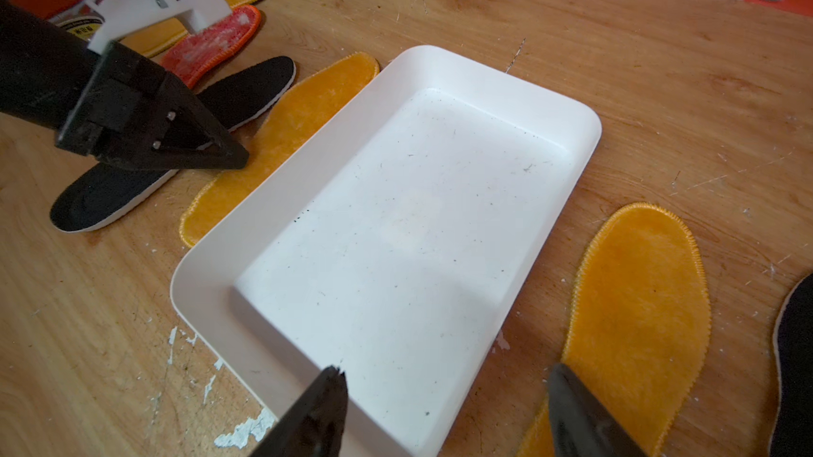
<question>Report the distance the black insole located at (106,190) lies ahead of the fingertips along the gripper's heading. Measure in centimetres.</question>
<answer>18.7cm</answer>
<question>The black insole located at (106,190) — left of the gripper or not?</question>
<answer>Yep</answer>
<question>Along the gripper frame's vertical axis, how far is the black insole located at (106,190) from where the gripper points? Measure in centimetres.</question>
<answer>Down by 2.9cm</answer>
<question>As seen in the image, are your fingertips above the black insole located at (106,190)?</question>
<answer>Nope</answer>
